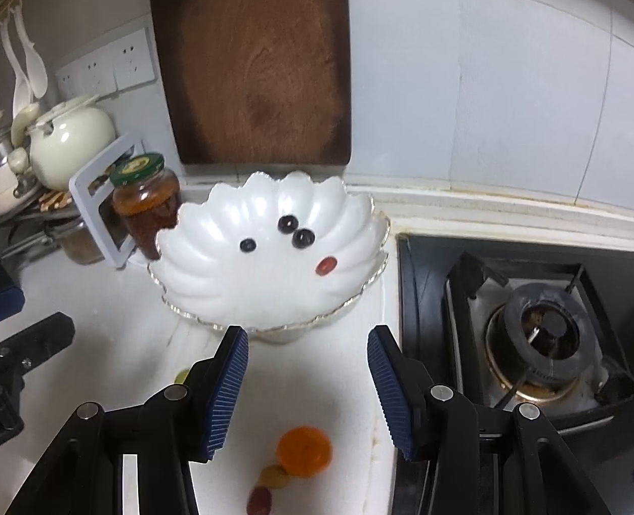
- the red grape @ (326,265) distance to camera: 376 millimeters
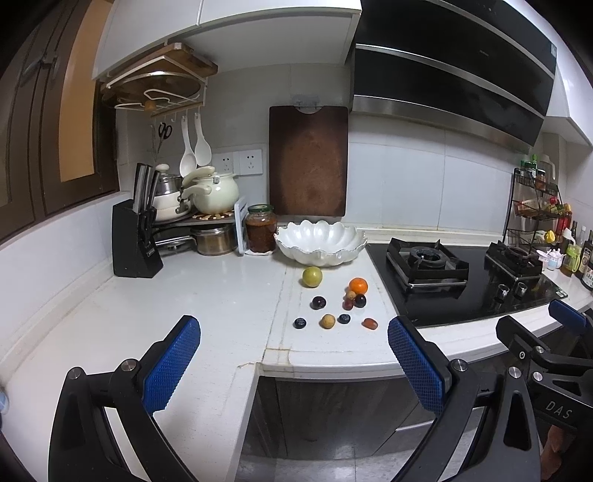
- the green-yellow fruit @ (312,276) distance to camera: 527 millimeters
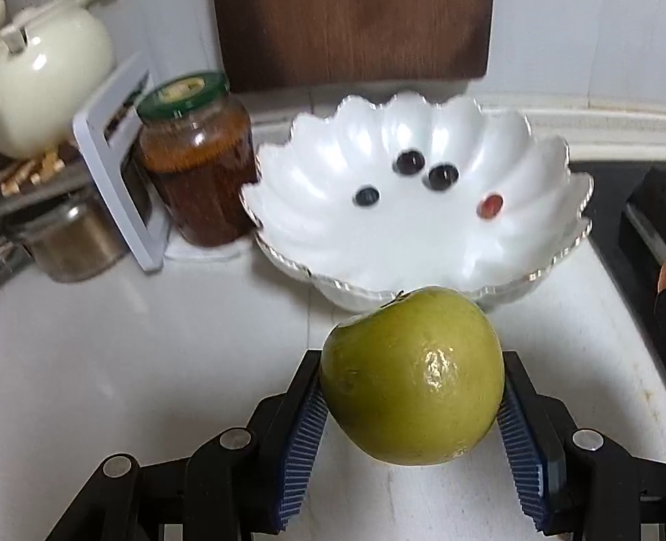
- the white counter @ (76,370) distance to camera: 312 millimeters
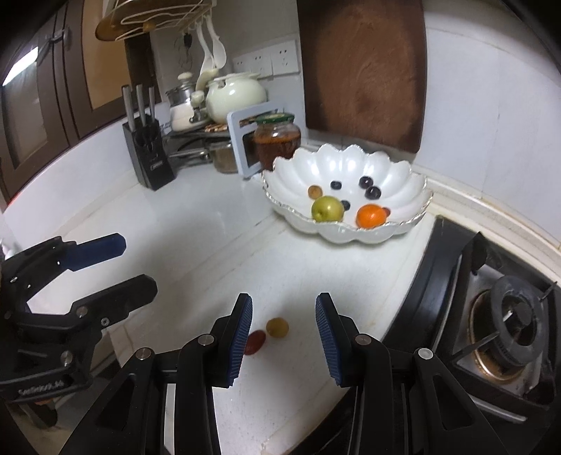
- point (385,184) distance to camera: 387 millimeters
